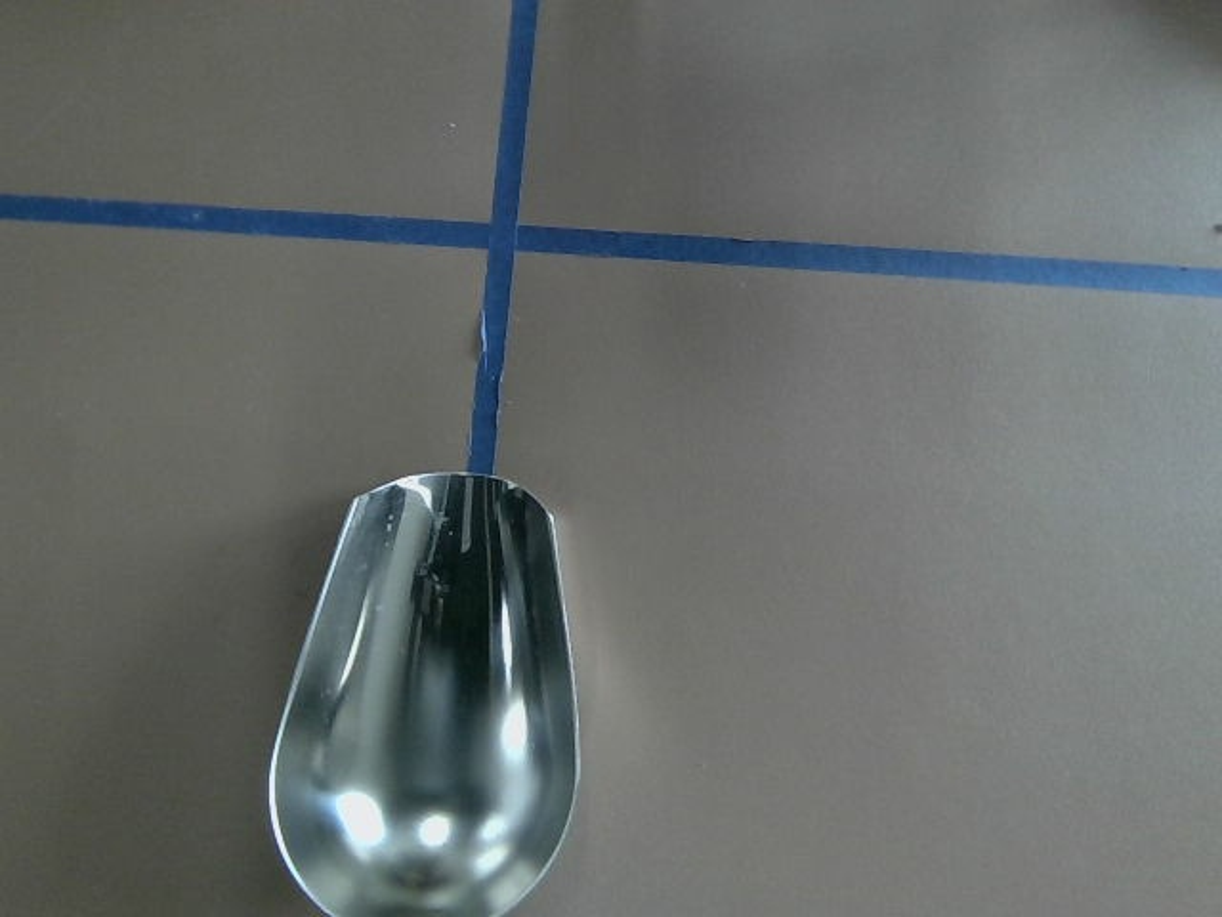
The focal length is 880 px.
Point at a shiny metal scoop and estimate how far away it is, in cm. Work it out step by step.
Pixel: (426, 755)
Endpoints: (289, 695), (573, 695)
Apparent size = 573 - 289 = 284 px
True size: about 9.3 cm
Distance = focal length * true size / apparent size = 880 * 9.3 / 284 = 28.8 cm
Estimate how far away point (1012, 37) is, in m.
0.325
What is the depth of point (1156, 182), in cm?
31.9
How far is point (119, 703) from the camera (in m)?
0.328
